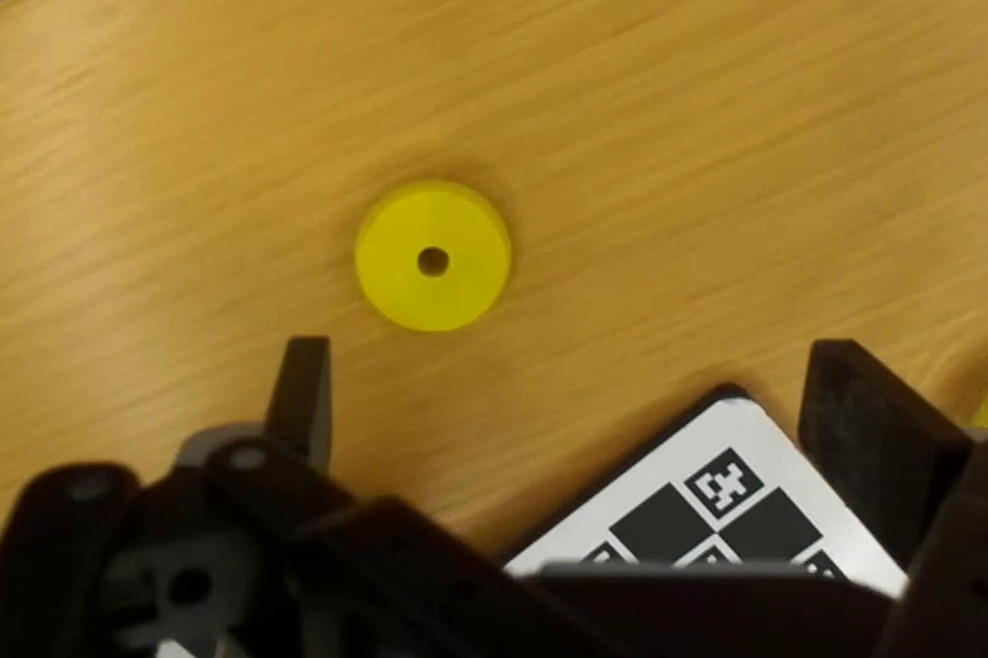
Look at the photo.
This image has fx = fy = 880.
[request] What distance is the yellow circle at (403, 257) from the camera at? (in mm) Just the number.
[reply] 204
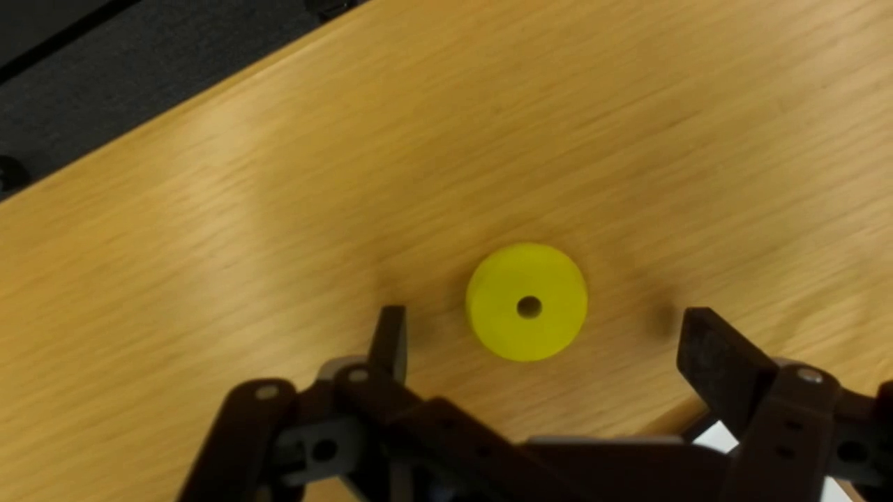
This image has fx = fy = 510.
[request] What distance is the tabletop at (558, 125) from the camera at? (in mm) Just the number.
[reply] 148
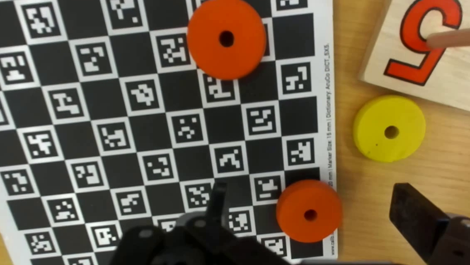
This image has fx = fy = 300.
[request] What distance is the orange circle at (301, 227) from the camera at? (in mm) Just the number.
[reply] 172
